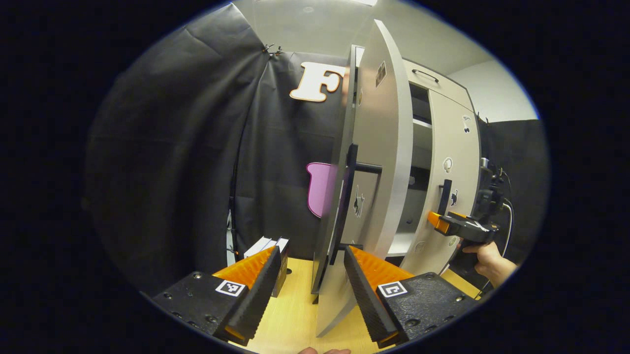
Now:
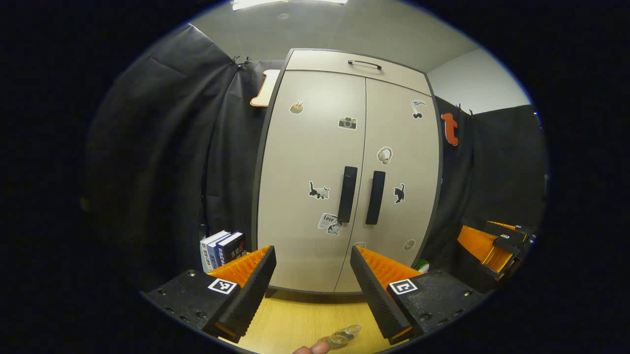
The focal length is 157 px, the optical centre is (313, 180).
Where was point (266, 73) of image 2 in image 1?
[304, 65]
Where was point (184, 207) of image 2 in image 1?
[210, 211]
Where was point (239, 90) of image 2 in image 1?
[273, 80]
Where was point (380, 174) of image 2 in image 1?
[446, 182]
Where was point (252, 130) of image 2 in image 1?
[292, 125]
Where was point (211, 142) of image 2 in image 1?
[243, 136]
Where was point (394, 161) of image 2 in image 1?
[453, 170]
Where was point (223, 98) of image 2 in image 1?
[256, 87]
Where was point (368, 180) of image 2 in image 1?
[436, 188]
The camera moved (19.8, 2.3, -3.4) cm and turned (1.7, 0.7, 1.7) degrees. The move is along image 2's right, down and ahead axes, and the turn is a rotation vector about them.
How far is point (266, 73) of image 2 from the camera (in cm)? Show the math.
Match in image 1: (304, 65)
Lens distortion: too large to triangulate
Depth ≈ 71.6 cm
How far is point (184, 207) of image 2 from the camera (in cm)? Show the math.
Match in image 1: (210, 211)
Lens distortion: too large to triangulate
Depth ≈ 56.4 cm
